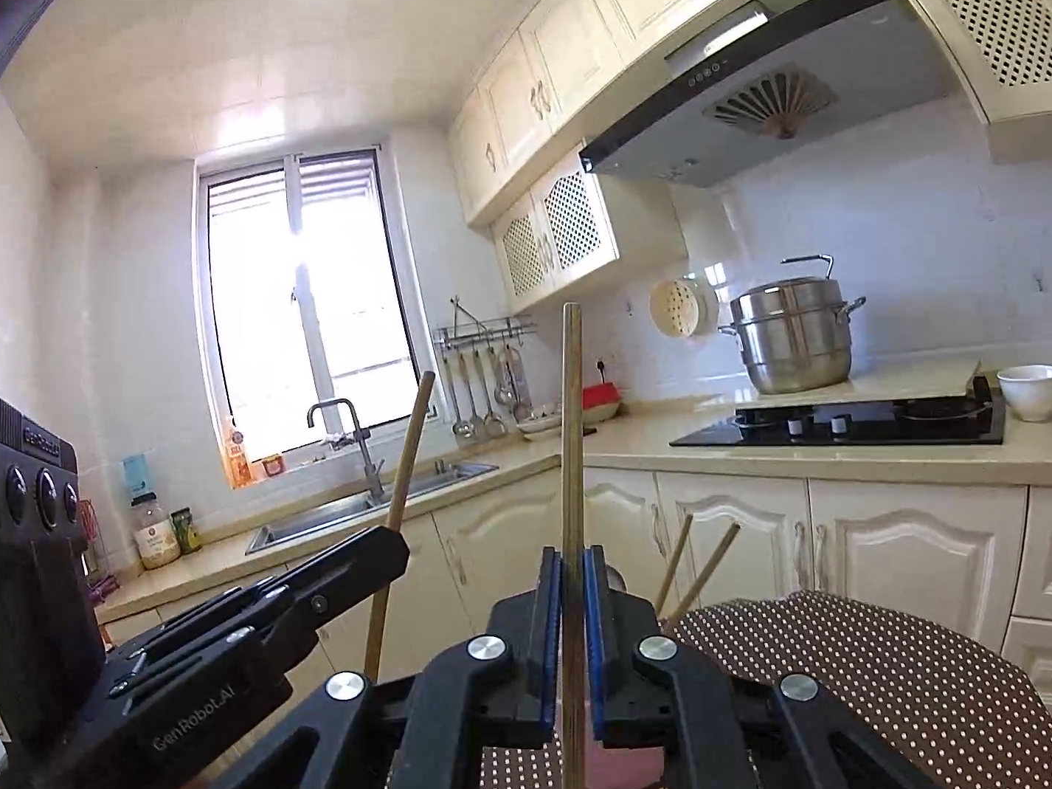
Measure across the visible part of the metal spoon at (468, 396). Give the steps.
Physical span ≈ 36.0 cm
Edges: (457, 353), (480, 437)
Span in pixels = √((480 − 457)² + (437 − 353)²) = 87 px
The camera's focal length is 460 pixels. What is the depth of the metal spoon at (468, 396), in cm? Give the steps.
Distance from the camera = focal length × physical span / span in pixels = 460 × 36.0 / 87 = 190.3 cm
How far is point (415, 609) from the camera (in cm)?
114.2
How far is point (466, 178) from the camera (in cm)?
168.3
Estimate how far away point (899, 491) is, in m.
0.573
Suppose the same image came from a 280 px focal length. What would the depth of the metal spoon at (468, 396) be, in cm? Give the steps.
Distance from the camera = focal length × physical span / span in pixels = 280 × 36.0 / 87 = 115.9 cm
